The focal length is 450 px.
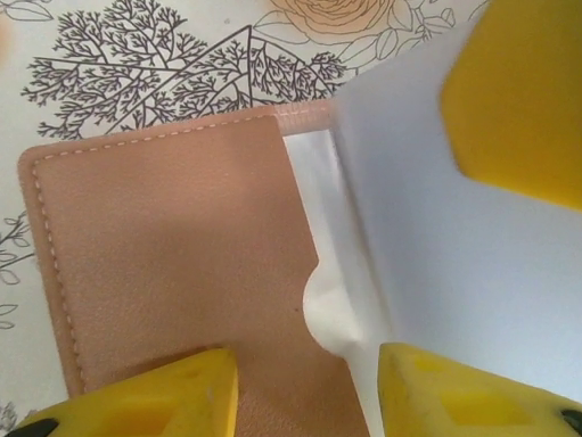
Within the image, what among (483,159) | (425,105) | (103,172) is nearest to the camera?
(483,159)

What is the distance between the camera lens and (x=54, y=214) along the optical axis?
0.316ft

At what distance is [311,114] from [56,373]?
8.8cm

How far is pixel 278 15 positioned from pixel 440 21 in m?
0.05

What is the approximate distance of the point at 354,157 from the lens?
0.385 feet

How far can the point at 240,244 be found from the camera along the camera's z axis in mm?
102

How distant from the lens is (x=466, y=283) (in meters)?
0.11

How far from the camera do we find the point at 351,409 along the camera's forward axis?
0.10 metres

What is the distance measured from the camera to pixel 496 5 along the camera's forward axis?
4.9cm

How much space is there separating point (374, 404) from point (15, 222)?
3.78 inches

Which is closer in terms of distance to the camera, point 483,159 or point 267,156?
point 483,159

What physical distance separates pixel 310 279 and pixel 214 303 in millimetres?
24

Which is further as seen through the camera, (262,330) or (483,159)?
(262,330)

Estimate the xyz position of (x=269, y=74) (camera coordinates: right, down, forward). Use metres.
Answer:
(-0.006, -0.040, 0.121)

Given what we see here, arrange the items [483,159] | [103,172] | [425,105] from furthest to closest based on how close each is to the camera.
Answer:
[425,105]
[103,172]
[483,159]

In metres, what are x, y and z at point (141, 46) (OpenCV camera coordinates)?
(-0.040, -0.047, 0.119)

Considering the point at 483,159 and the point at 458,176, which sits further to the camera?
the point at 458,176

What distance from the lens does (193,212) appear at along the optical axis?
10.1 centimetres

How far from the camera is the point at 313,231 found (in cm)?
11.3

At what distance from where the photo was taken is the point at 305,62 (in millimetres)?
122

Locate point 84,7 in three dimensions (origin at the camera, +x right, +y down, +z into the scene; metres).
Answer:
(-0.056, -0.058, 0.120)

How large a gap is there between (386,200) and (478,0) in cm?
7.2
